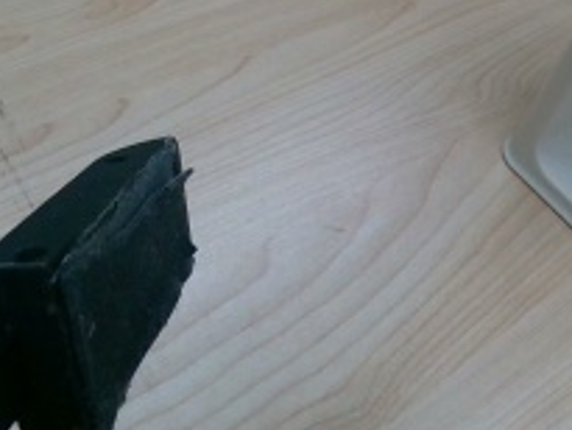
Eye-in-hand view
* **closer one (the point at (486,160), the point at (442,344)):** the point at (442,344)
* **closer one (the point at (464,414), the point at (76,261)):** the point at (76,261)
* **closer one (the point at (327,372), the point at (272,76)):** the point at (327,372)
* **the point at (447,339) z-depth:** 23 centimeters
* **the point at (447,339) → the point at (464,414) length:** 3 centimeters
